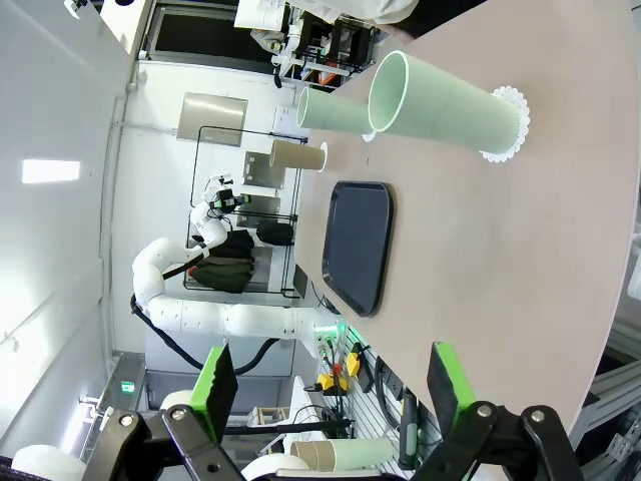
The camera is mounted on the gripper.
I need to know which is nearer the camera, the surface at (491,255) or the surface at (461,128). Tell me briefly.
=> That's the surface at (461,128).
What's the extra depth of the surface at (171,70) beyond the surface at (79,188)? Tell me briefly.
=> Estimated 39.2 in.
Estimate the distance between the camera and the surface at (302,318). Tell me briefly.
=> It's roughly 46.7 in from the lens.
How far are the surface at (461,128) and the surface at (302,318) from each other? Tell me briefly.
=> The distance is about 37.0 in.
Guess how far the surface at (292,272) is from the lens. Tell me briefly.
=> Depth: 187.0 in.
